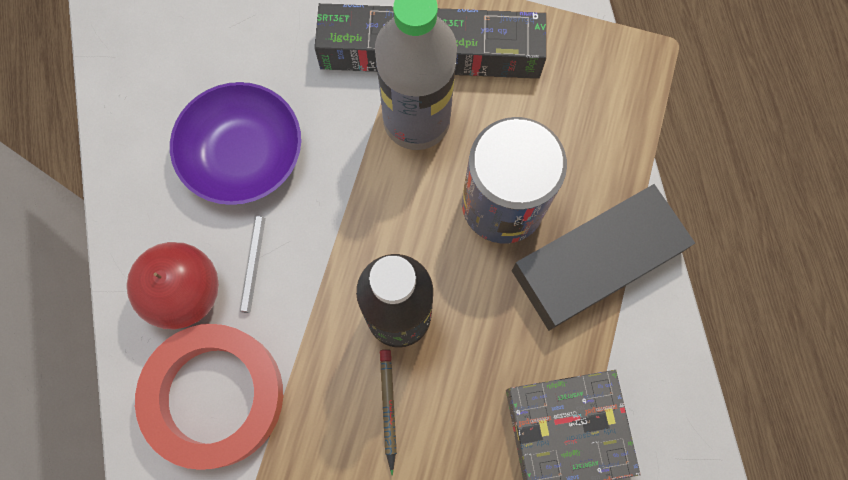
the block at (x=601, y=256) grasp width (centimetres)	6.0
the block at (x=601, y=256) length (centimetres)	14.2
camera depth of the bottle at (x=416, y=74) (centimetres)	54.2
